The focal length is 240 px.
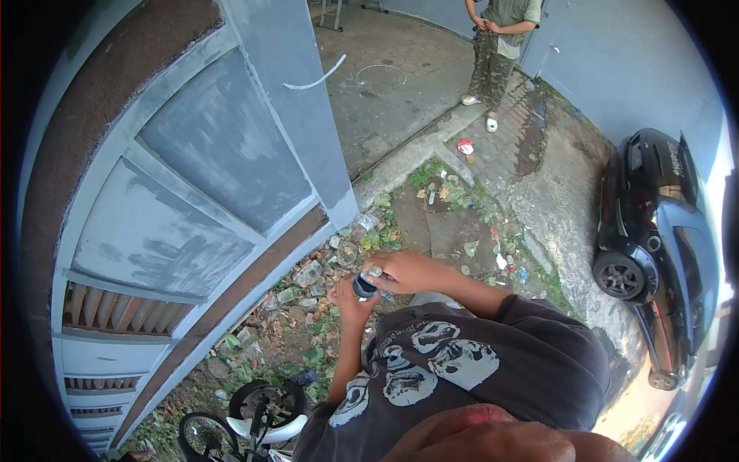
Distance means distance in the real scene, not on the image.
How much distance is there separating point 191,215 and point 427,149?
1.625m

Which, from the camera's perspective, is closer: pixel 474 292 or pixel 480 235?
pixel 474 292

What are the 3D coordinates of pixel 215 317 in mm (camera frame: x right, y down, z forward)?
(-987, 532, 1090)

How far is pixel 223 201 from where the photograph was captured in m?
0.685

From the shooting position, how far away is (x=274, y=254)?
1192mm

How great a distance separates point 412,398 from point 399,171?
1.605 metres

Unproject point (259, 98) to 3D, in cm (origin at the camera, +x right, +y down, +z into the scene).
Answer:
(-32.2, -34.8, 50.4)

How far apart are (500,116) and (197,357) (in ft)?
10.961

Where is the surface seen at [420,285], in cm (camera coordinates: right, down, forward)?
(7.0, 9.9, 39.8)

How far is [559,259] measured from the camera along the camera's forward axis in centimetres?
156.5

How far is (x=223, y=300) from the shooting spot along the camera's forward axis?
1.066 m

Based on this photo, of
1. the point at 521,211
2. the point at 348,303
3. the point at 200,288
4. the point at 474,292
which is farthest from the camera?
the point at 521,211

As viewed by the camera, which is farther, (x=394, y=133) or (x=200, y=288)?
(x=394, y=133)

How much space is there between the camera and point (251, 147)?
2.033 feet

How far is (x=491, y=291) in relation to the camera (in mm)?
401

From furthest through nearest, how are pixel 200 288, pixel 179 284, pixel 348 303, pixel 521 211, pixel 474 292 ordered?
1. pixel 521 211
2. pixel 200 288
3. pixel 179 284
4. pixel 348 303
5. pixel 474 292

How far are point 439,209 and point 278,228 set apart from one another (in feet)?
3.766

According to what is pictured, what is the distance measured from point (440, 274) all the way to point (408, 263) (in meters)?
0.060

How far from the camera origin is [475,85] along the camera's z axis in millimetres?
1666

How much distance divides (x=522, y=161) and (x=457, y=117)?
714 millimetres

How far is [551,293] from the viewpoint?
1.539 meters

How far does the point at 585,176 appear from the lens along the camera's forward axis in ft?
5.927
